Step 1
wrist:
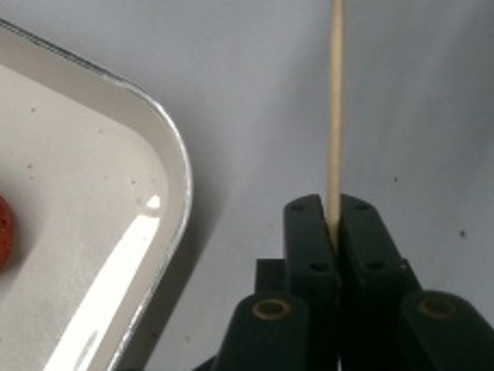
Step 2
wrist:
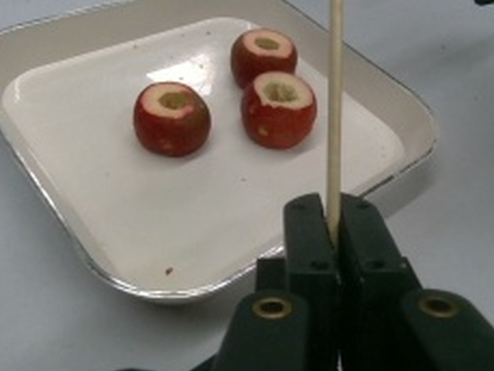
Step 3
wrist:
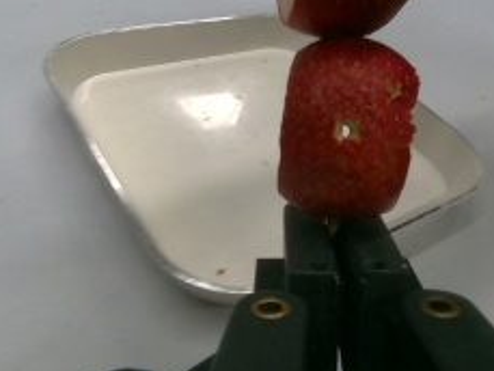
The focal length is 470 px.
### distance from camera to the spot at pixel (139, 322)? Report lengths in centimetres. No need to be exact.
14cm

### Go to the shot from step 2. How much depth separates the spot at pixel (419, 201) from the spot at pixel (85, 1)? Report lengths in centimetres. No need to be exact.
7cm

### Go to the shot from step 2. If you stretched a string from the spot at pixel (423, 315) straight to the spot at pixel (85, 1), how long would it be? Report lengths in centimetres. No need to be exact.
25cm

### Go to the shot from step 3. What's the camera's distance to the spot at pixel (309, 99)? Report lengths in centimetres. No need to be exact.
8cm

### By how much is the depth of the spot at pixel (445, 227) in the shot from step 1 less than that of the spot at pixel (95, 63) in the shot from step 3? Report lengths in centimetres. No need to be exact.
9cm

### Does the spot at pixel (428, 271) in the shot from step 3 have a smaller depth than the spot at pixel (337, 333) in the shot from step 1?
no

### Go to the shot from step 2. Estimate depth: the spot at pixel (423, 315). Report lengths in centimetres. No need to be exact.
6cm

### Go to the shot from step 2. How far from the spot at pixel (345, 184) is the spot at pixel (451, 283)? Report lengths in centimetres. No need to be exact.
5cm

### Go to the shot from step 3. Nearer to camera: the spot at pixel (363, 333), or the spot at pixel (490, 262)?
the spot at pixel (363, 333)

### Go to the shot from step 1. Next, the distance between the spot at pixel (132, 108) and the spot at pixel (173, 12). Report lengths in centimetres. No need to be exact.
4cm

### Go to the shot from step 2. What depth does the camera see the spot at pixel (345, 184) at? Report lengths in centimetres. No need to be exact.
19cm

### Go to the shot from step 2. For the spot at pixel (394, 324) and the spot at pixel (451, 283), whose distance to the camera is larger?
the spot at pixel (451, 283)

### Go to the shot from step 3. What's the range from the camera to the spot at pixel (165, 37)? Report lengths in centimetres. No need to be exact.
23cm

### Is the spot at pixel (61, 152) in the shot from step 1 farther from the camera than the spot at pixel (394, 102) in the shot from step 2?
no

